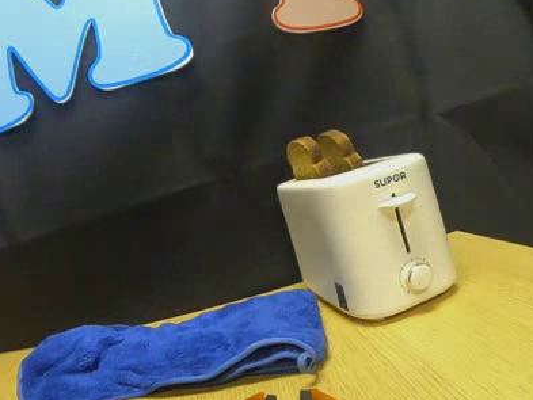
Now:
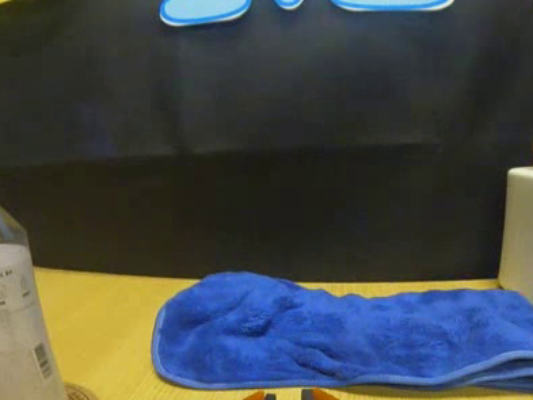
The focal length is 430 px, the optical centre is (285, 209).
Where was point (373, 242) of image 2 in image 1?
[187, 276]
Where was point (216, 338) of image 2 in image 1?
[59, 377]
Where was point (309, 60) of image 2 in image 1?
[91, 138]
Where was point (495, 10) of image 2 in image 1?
[240, 46]
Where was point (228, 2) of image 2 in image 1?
[16, 108]
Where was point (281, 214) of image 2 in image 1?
[105, 272]
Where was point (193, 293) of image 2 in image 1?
[40, 350]
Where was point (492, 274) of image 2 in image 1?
[299, 277]
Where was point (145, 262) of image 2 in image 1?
[20, 336]
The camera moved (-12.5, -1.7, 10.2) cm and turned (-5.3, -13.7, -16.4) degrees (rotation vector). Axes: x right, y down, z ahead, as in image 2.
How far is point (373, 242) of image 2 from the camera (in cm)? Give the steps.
Match in image 1: (187, 276)
Lens distortion: too large to triangulate
Depth ≈ 53.8 cm
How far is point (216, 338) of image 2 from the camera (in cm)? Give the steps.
Match in image 1: (59, 377)
Lens distortion: too large to triangulate
Depth ≈ 34.1 cm
